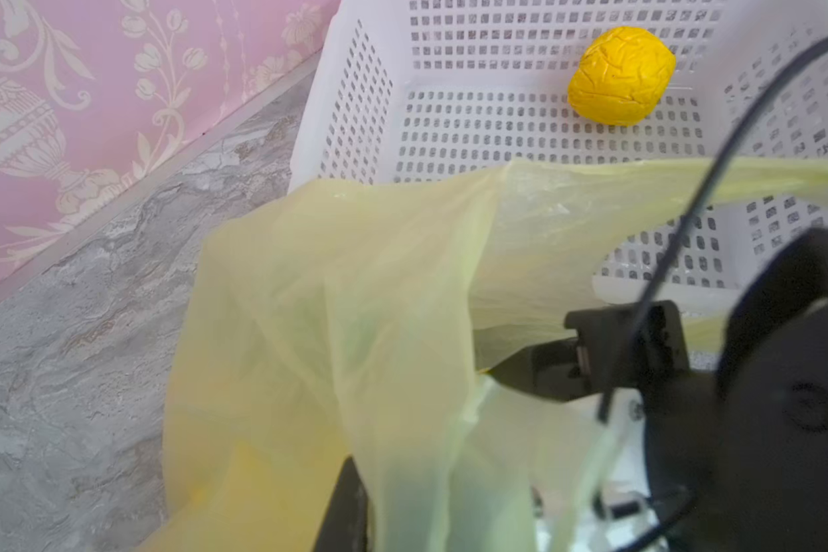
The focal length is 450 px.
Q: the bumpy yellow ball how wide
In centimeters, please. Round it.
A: 6 cm
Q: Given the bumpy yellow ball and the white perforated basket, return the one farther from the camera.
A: the white perforated basket
